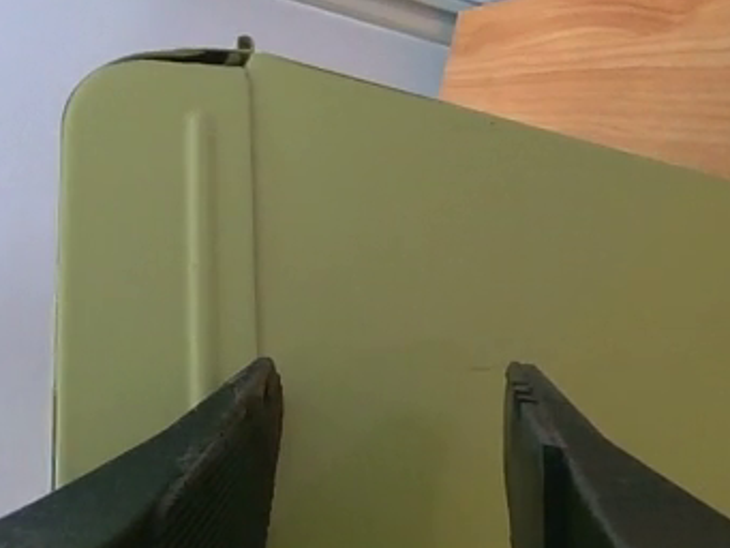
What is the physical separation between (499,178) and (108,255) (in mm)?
73

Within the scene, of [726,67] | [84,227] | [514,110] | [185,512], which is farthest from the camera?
[514,110]

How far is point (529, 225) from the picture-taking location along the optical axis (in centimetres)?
17.5

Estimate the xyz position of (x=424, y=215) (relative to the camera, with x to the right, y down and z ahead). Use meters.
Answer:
(0.011, -0.011, 0.168)

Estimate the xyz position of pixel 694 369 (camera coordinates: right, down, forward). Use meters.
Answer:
(0.067, 0.019, 0.181)

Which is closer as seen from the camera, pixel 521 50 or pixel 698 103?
pixel 698 103

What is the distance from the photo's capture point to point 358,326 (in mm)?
160

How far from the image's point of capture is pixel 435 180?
17.0 centimetres

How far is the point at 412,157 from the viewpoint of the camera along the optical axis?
0.169 meters

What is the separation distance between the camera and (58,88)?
1.970 feet

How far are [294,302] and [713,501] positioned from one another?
92 millimetres

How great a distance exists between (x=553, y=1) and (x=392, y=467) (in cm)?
36.3

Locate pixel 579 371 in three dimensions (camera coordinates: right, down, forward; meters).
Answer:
(0.041, 0.018, 0.172)

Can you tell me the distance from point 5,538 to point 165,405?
0.067 meters

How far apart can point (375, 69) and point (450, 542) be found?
0.523 m

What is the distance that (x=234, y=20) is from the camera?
61.7 cm

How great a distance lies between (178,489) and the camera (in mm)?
92

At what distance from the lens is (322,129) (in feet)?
0.542

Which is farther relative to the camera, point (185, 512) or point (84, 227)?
point (84, 227)

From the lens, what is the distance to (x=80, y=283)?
0.148m

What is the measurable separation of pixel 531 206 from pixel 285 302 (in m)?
0.052

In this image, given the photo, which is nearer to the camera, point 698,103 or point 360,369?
point 360,369

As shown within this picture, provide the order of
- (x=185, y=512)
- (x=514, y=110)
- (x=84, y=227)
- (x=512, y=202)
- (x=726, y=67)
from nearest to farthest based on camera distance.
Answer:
(x=185, y=512)
(x=84, y=227)
(x=512, y=202)
(x=726, y=67)
(x=514, y=110)
